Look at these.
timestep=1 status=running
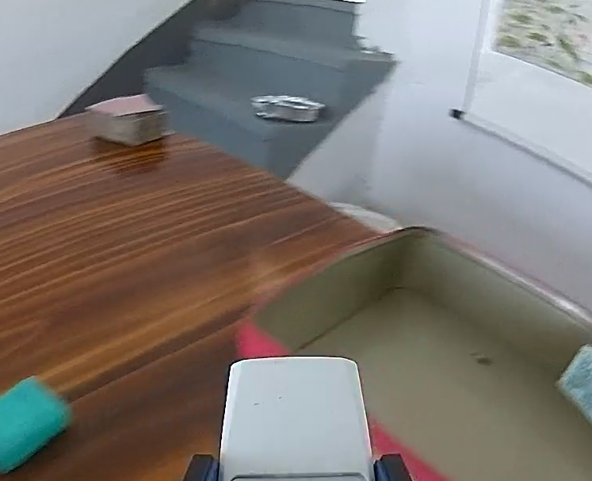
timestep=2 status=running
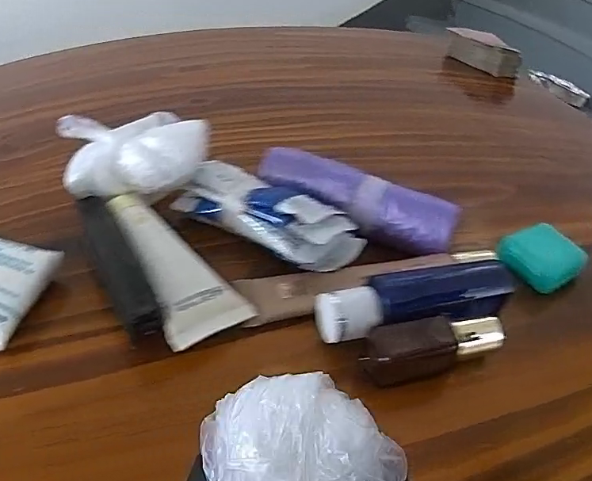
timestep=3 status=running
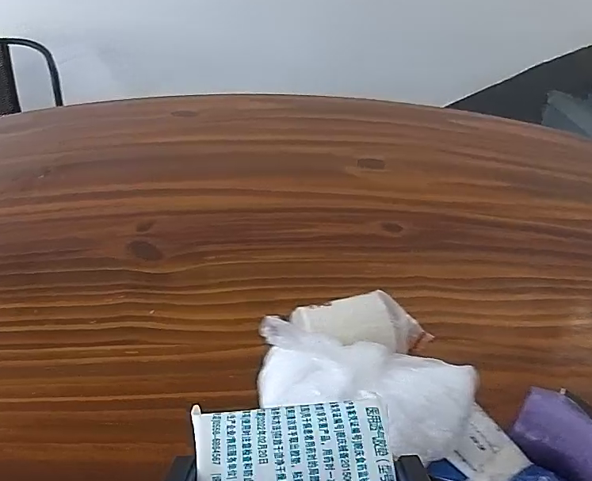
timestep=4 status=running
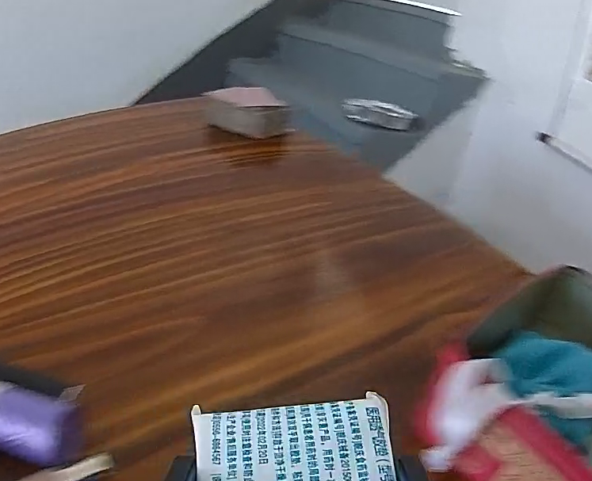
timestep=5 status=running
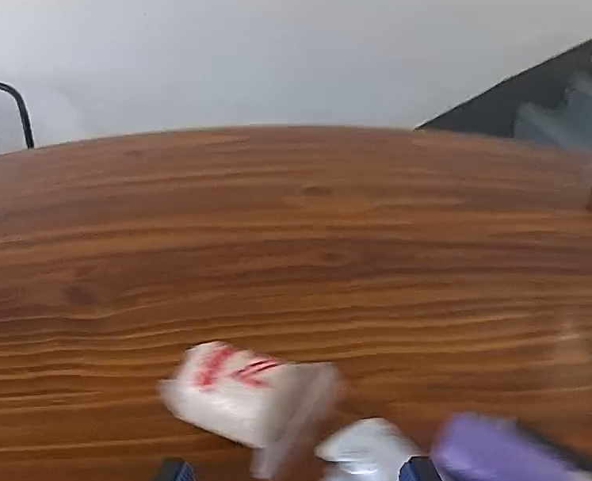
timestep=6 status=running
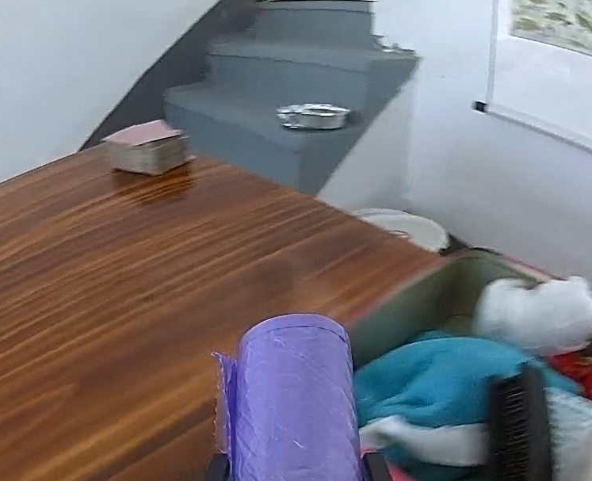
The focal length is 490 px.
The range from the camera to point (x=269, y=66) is 164.7 centimeters.
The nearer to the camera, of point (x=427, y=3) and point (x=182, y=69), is point (x=427, y=3).
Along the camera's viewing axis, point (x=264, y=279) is 37.4 centimeters out.
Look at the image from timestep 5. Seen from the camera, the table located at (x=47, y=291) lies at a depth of 29.5 centimeters.
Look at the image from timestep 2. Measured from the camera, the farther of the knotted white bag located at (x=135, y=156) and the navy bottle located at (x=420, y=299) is the knotted white bag.
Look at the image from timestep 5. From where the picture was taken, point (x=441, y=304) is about 29.4 centimeters away.
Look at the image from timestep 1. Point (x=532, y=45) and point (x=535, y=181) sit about 34.9 centimeters from each other.
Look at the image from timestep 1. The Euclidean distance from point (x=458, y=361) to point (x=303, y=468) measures 22.7 centimeters.
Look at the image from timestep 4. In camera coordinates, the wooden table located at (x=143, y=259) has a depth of 36.4 centimeters.
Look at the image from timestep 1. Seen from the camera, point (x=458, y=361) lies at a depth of 30.2 centimeters.
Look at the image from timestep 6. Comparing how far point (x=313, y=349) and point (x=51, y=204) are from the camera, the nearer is point (x=313, y=349).
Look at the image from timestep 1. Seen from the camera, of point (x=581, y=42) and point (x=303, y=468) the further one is point (x=581, y=42).
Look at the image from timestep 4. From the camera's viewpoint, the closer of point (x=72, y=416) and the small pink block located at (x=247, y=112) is point (x=72, y=416).
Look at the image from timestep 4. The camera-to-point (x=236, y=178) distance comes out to 50.7 centimeters.
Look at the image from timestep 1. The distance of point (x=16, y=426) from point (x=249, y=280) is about 20.2 centimeters.
